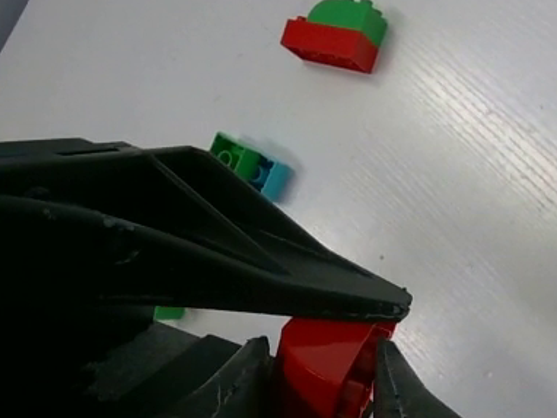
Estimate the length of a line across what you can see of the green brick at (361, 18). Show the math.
Real size ≈ 5.1 cm
Endpoints: (319, 3), (386, 28)
Size in the image = √((386 − 319)² + (28 − 3)²) = 72 px
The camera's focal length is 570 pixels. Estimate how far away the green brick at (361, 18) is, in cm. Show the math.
Distance from the camera = focal length × real size ÷ size in the image = 570 × 5.1 ÷ 72 = 40.4 cm
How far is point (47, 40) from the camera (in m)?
0.592
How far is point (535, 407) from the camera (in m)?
0.357
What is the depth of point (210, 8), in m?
0.491
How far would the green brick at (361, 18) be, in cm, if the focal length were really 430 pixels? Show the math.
Distance from the camera = focal length × real size ÷ size in the image = 430 × 5.1 ÷ 72 = 30.5 cm
